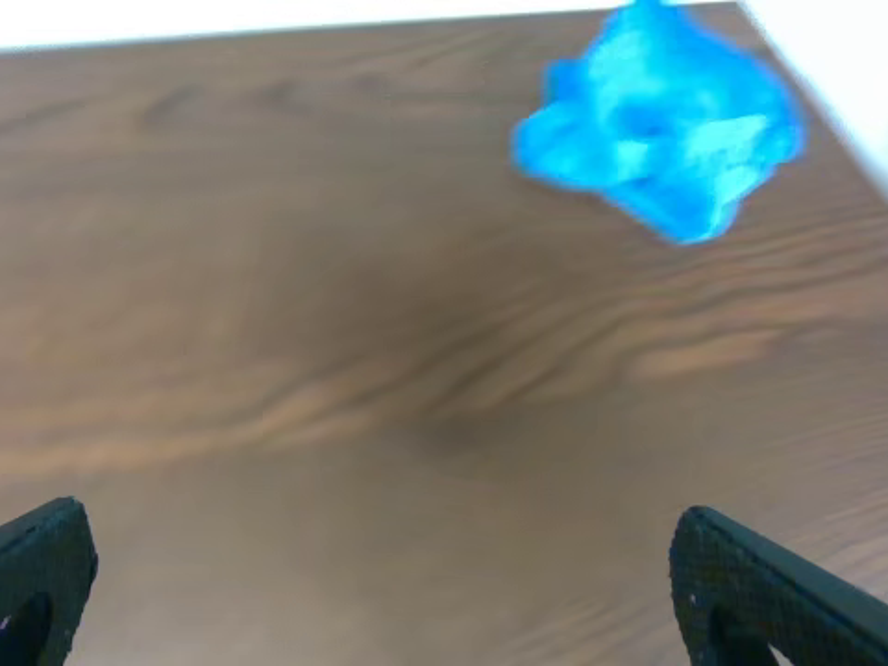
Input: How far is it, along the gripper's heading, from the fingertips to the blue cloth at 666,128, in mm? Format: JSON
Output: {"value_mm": 354}
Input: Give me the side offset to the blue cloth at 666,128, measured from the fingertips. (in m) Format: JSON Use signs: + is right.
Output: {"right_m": 0.195}
